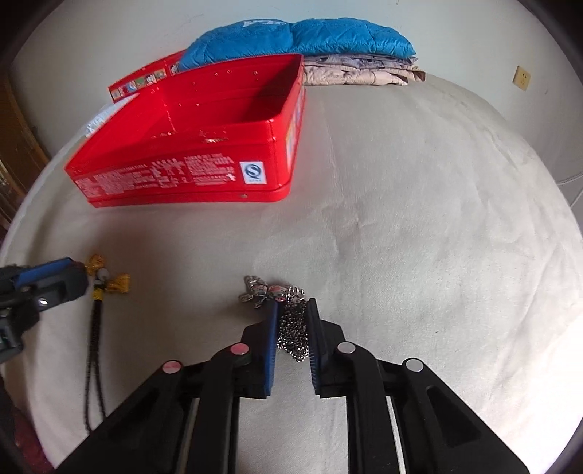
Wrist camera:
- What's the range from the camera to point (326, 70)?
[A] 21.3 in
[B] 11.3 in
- B
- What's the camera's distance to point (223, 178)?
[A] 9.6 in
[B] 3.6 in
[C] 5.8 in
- C
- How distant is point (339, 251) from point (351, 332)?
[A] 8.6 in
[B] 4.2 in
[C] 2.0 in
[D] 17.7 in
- C
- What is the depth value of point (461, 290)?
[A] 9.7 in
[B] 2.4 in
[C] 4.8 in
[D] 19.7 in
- C
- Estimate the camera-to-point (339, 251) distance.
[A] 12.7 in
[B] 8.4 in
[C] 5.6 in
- C
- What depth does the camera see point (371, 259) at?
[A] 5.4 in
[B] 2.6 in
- A
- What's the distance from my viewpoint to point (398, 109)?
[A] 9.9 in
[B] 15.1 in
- A
